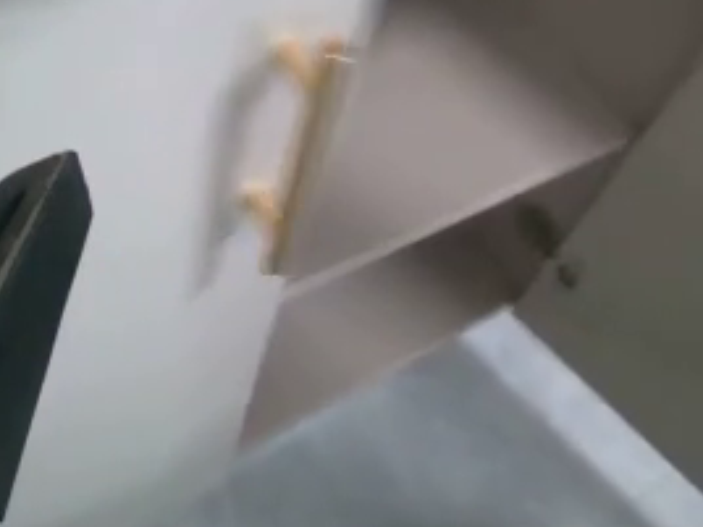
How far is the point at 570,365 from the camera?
3.140 ft

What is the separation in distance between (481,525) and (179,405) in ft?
1.463

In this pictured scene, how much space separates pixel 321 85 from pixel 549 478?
73.7cm

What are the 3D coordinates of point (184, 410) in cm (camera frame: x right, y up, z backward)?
(-11.6, -10.1, -59.9)

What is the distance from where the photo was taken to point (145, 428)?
0.583 metres

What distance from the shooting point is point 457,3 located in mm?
773

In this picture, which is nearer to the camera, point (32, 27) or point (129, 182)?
point (32, 27)

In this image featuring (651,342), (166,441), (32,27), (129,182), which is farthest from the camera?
(651,342)

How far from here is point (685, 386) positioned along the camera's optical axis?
854 millimetres

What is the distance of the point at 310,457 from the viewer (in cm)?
88.8

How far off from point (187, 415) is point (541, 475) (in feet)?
1.597

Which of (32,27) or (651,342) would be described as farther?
(651,342)

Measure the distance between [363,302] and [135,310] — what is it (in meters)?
0.437

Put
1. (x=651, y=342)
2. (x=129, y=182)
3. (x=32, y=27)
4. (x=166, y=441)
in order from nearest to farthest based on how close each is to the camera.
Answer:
1. (x=32, y=27)
2. (x=129, y=182)
3. (x=166, y=441)
4. (x=651, y=342)

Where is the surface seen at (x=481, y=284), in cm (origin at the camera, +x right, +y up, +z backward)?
(13.7, -2.1, -91.1)

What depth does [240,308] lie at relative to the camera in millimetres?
509

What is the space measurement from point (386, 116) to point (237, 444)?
30.7 cm

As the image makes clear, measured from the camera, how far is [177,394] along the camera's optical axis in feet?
1.853

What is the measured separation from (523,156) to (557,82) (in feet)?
0.337

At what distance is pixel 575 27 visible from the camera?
2.467 ft

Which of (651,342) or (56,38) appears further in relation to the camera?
(651,342)

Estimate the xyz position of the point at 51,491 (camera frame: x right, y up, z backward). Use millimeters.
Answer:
(-200, -152, -577)

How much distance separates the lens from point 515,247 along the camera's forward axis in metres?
0.927
